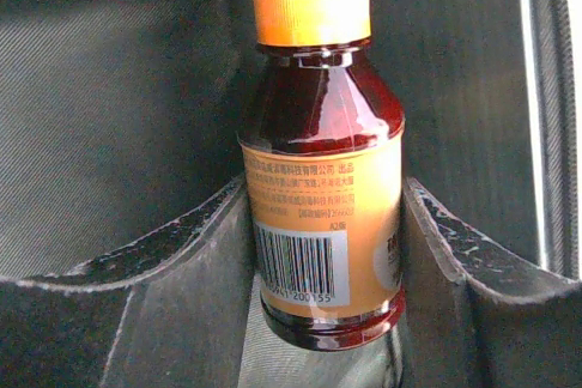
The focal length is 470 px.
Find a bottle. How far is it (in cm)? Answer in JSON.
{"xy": [321, 134], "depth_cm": 10.6}
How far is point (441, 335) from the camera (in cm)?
8.0
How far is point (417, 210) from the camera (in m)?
0.112
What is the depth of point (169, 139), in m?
0.138
